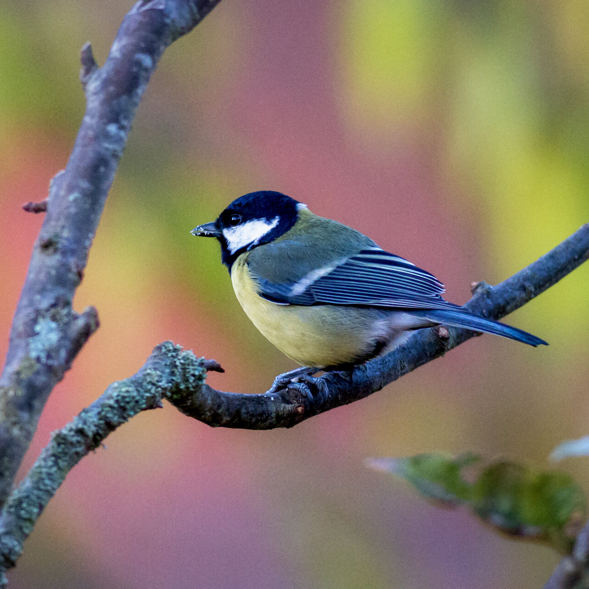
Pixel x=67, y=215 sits 26.3 cm from the camera.
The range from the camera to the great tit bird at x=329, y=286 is 40.5 cm.
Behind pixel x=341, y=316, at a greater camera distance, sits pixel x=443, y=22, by 8.7 cm.
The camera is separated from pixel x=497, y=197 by 50.4 cm.
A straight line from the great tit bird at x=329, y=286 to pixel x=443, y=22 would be 14.9 cm long.
